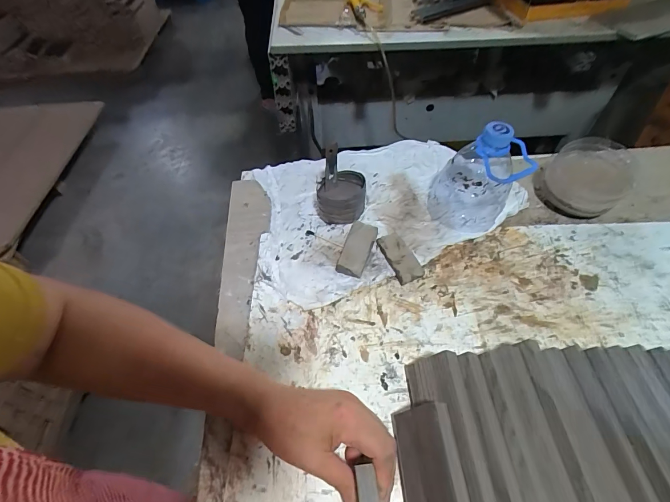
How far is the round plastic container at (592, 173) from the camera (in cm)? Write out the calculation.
Endpoints: (539, 177), (634, 176)
Physical size: about 13.6 cm
Size in pixels = sqrt((634 - 539)^2 + (177 - 176)^2) = 95 px
Focal length: about 350 px
Distance = focal length * physical size / size in pixels = 350 * 13.6 / 95 = 50.1 cm
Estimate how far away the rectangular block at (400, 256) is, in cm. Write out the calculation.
Endpoints: (387, 235), (414, 280)
Physical size: about 6.6 cm
Size in pixels = sqrt((414 - 387)^2 + (280 - 235)^2) = 52 px
Distance = focal length * physical size / size in pixels = 350 * 6.6 / 52 = 44.4 cm
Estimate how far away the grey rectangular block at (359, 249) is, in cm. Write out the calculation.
Endpoints: (367, 224), (346, 275)
Physical size: about 6.9 cm
Size in pixels = sqrt((367 - 346)^2 + (275 - 224)^2) = 55 px
Distance = focal length * physical size / size in pixels = 350 * 6.9 / 55 = 43.9 cm
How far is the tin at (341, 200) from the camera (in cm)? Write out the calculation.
Endpoints: (341, 171), (341, 224)
Physical size: about 7.3 cm
Size in pixels = 224 - 171 = 53 px
Distance = focal length * physical size / size in pixels = 350 * 7.3 / 53 = 48.2 cm
